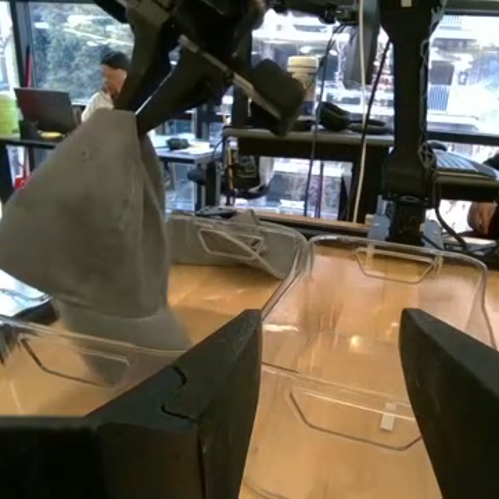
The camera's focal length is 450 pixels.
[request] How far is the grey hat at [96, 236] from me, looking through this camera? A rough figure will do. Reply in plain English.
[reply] 26 cm or so.
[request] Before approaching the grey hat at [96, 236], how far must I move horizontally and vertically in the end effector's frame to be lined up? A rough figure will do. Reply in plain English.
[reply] Go 12 cm to the left and 2 cm down.
